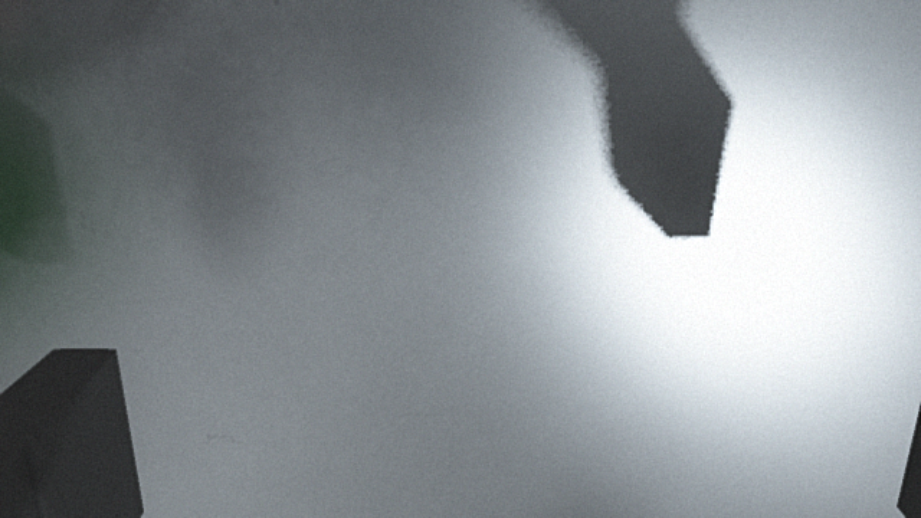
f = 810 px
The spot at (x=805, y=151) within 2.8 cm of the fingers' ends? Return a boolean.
False

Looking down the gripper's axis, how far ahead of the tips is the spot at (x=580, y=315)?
~4.1 cm.

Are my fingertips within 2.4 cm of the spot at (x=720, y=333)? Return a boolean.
False

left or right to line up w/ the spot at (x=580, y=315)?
Right.

